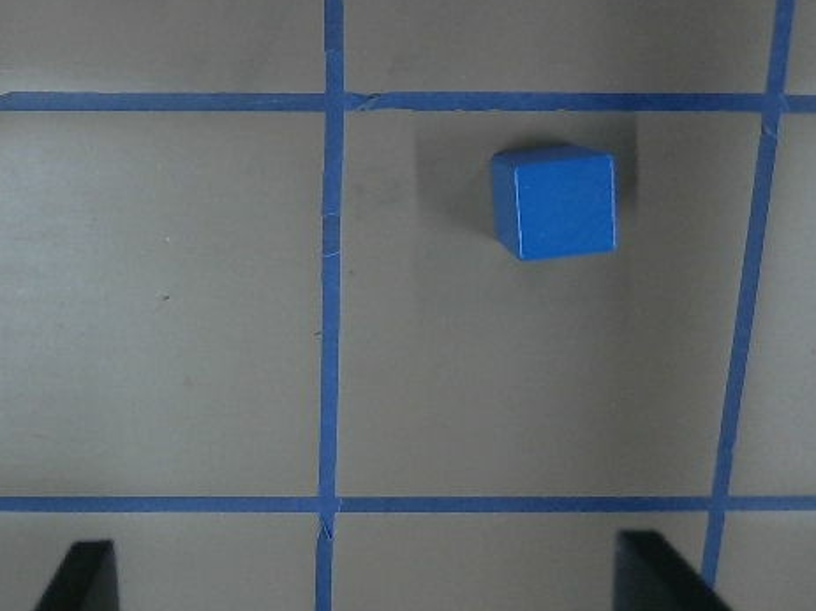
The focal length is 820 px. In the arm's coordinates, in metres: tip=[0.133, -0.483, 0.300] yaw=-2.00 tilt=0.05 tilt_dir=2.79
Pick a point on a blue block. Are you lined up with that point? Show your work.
Blue block: pixel (552, 192)
Where the gripper would land: (319, 273)
Offset right in the image ≈ 0.115 m
Offset up in the image ≈ 0.047 m
Image right, in the arm's axes = (cos(yaw), sin(yaw)) = (cos(-2.00), sin(-2.00)) = (-0.416, -0.909)
Image up, in the arm's axes = (-sin(yaw), cos(yaw)) = (0.909, -0.416)
Move = offset right × image right + offset up × image up = 0.115 × (-0.416, -0.909) + 0.047 × (0.909, -0.416) = (-0.005, -0.124) m
Goal = tip + move = (0.133, -0.483) + (-0.005, -0.124) = (0.128, -0.607) m
Length of the move = √((-0.005)² + (-0.124)²) = 0.124 m
Lined up (within 0.02 m)? 0.124 ≥ 0.02, so no
